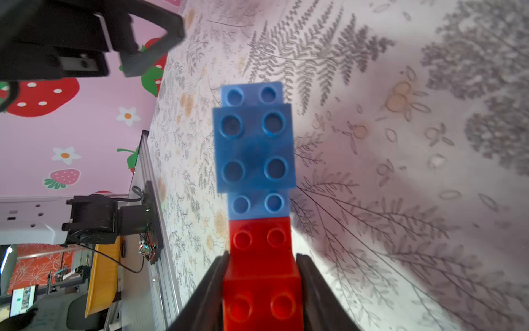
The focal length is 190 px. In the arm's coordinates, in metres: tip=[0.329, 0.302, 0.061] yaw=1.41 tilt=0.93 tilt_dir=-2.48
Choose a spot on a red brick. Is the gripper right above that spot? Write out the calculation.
Red brick: at (262, 286)
Where the gripper would land: (323, 245)
Gap right in the picture ≈ 0.013 m, ignoring height (the point only appears left of the landing spot because of the viewpoint)
Gap up in the picture ≈ 0.004 m
Picture right, in the arm's axes = (cos(yaw), sin(yaw)) = (cos(1.41), sin(1.41)) = (0.160, 0.987)
Picture up, in the arm's axes = (-sin(yaw), cos(yaw)) = (-0.987, 0.160)
Move = gap right × picture right + gap up × picture up = 0.013 × (0.160, 0.987) + 0.004 × (-0.987, 0.160) = (-0.002, 0.013) m
Target = tip + move = (0.329, 0.302) + (-0.002, 0.013) = (0.327, 0.315) m
Distance to move = √((-0.002)² + 0.013²) = 0.013 m
Lined up (within 0.02 m)? 0.013 < 0.02, so yes
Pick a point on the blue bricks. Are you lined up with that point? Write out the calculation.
Blue bricks: at (255, 146)
Where the gripper would land: (323, 245)
Gap right in the picture ≈ 0.007 m, ignoring height (the point only appears left of the landing spot because of the viewpoint)
Gap up in the picture ≈ 0.056 m
Picture right, in the arm's axes = (cos(yaw), sin(yaw)) = (cos(1.41), sin(1.41)) = (0.160, 0.987)
Picture up, in the arm's axes = (-sin(yaw), cos(yaw)) = (-0.987, 0.160)
Move = gap right × picture right + gap up × picture up = 0.007 × (0.160, 0.987) + 0.056 × (-0.987, 0.160) = (-0.054, 0.016) m
Target = tip + move = (0.329, 0.302) + (-0.054, 0.016) = (0.275, 0.318) m
Distance to move = √((-0.054)² + 0.016²) = 0.056 m
Lined up (within 0.02 m)? 0.056 ≥ 0.02, so no
